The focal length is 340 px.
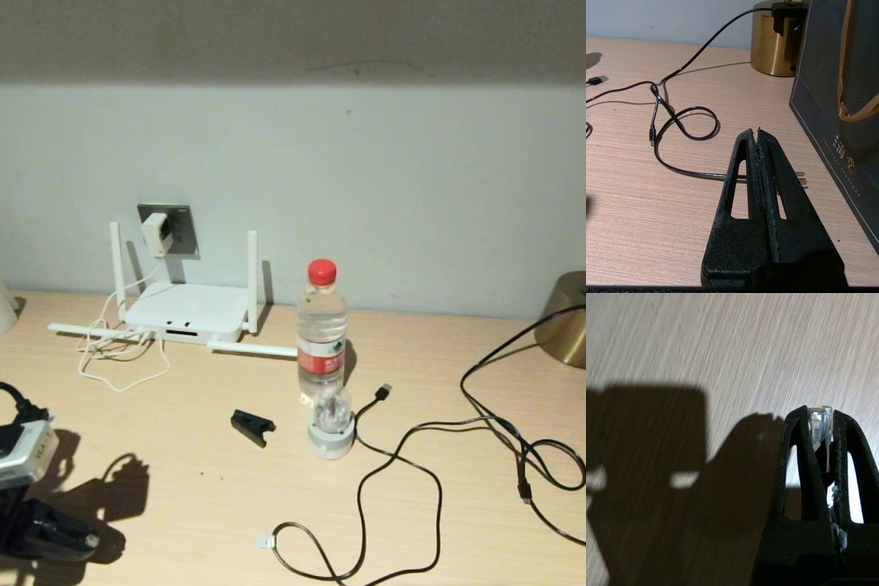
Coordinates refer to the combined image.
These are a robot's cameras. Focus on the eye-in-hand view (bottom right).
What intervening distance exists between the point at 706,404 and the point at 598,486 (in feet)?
0.227

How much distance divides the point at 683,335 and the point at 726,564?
0.125 meters

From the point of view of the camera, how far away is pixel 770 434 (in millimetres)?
182

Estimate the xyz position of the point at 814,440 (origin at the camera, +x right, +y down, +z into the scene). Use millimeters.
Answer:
(29, 0, 115)

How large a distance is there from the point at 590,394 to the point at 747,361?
8.3 centimetres

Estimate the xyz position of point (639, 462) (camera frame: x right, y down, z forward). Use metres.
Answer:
(-0.048, 0.012, 0.185)

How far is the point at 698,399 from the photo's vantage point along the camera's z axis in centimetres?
18.5

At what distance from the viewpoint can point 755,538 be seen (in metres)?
0.180

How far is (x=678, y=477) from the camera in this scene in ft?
0.604

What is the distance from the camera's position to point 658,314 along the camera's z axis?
18.9 centimetres

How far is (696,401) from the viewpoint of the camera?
0.608 ft

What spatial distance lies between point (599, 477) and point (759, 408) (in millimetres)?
90

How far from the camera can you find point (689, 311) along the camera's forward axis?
0.188 metres

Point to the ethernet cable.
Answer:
[820,426]

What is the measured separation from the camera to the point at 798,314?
0.185m
